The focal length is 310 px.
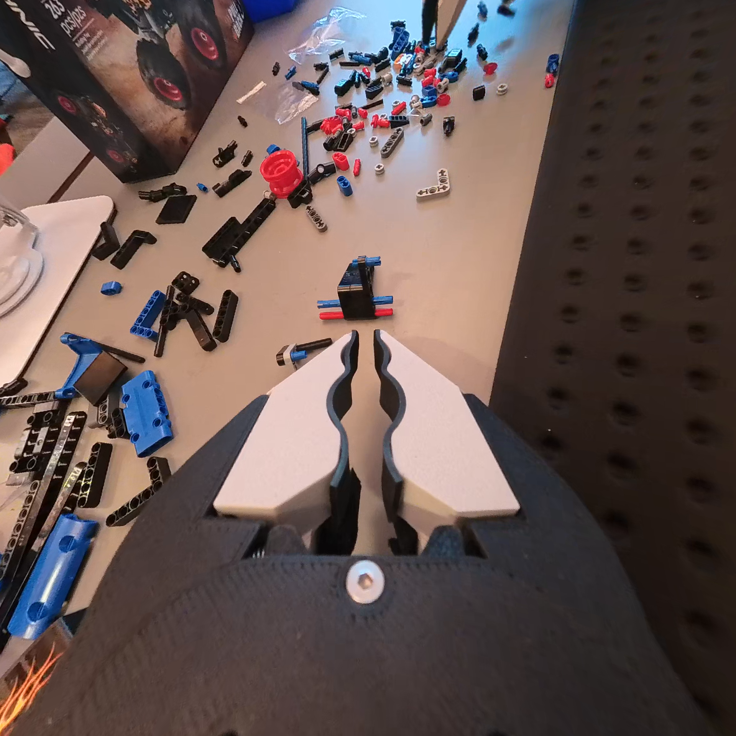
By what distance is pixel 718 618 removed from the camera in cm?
9.7

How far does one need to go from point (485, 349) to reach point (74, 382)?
0.956ft

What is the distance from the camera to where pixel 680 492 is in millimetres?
111

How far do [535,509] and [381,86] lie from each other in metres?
0.360

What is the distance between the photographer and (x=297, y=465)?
73 mm

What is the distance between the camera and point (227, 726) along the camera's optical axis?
1.44 inches

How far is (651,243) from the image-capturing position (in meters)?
0.148

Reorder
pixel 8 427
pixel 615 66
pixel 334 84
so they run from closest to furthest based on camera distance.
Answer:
pixel 615 66
pixel 8 427
pixel 334 84

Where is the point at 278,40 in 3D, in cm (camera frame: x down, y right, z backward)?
(-39.8, -10.9, -37.6)

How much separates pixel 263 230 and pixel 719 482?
295mm

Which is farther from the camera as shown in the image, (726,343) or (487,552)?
(726,343)

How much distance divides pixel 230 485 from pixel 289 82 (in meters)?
0.424

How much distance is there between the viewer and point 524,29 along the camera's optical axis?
26.8 cm

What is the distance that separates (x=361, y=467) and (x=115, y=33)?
39.5cm

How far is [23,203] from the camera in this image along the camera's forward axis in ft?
1.230

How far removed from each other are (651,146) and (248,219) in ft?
0.867

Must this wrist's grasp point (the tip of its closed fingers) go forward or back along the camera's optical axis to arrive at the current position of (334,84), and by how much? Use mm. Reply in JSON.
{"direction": "forward", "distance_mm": 157}

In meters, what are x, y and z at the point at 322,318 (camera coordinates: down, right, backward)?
(-0.032, -0.029, -0.198)

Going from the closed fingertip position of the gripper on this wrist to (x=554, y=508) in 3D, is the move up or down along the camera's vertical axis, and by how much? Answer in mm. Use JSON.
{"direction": "down", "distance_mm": 45}

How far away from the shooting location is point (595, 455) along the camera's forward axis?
0.399ft

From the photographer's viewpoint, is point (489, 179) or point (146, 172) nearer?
point (489, 179)

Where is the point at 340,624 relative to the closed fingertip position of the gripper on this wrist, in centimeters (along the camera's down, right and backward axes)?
(5.3, -0.4, 10.7)

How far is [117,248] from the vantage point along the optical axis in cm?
29.0

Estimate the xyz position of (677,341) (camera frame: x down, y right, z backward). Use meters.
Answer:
(-0.011, 0.130, -0.130)

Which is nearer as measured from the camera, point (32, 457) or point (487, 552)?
point (487, 552)

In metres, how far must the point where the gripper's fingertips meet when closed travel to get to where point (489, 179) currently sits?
0.156

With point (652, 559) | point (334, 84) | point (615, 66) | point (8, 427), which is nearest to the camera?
point (652, 559)
